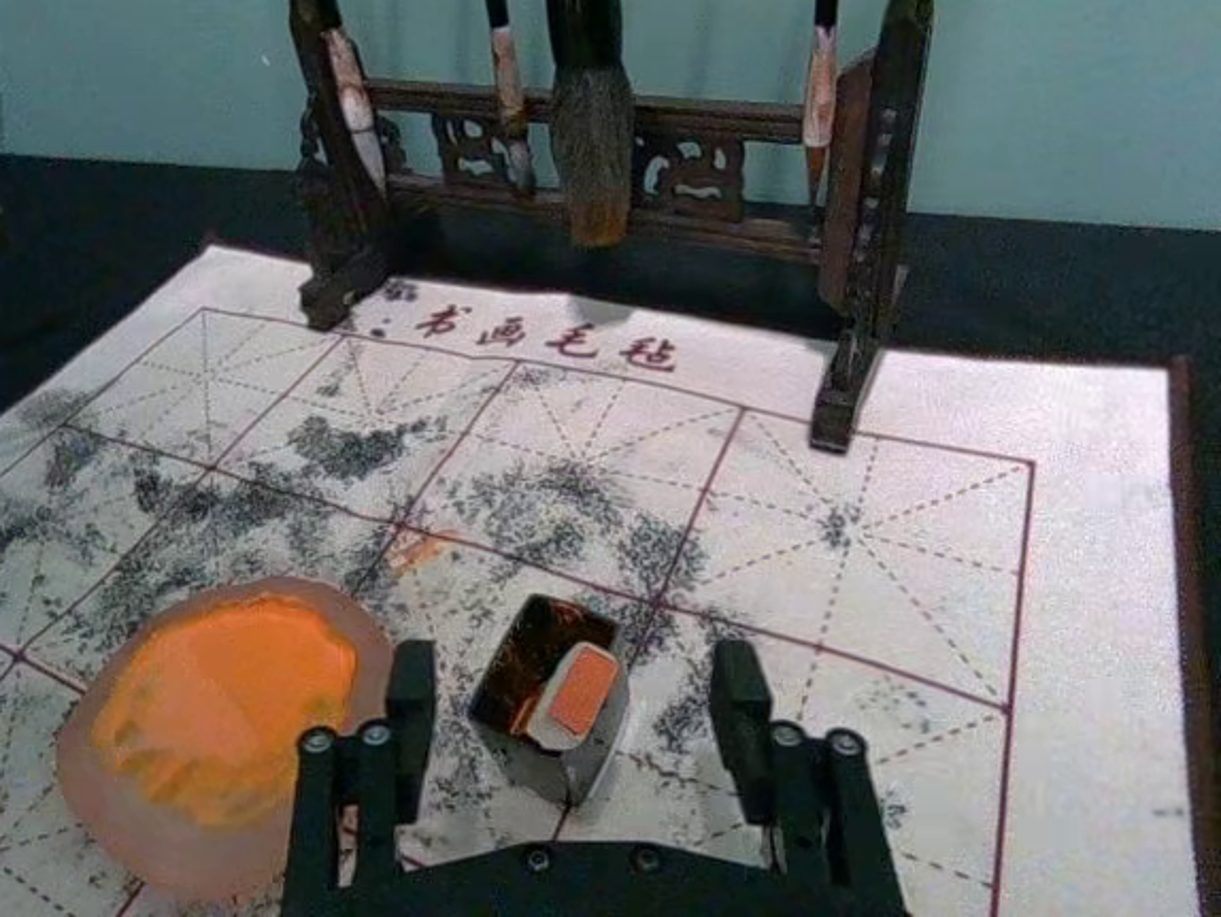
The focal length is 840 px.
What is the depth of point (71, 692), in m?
0.277
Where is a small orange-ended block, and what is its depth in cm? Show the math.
Position in the image: (586, 688)
Opposite edges: (566, 725), (603, 651)
Size in pixels = √((603 - 566)² + (725 - 651)²) = 83 px
Physical size ≈ 1.7 cm
Depth = focal length · physical size / size in pixels = 840 · 1.7 / 83 = 17.2 cm
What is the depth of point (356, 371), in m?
0.390
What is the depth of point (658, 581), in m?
0.272
